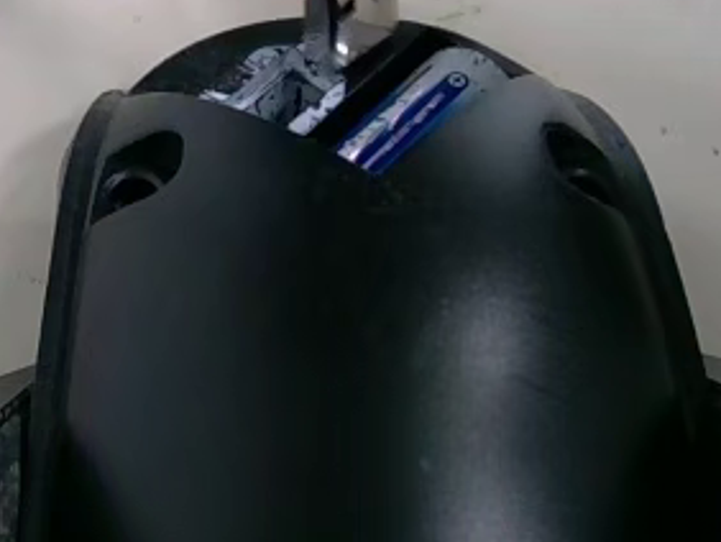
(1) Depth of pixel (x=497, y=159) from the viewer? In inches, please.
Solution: 3.9 in.
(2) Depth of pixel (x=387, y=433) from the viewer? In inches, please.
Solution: 3.2 in.
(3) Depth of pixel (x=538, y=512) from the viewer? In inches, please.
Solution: 3.1 in.
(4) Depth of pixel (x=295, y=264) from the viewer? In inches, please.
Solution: 3.4 in.
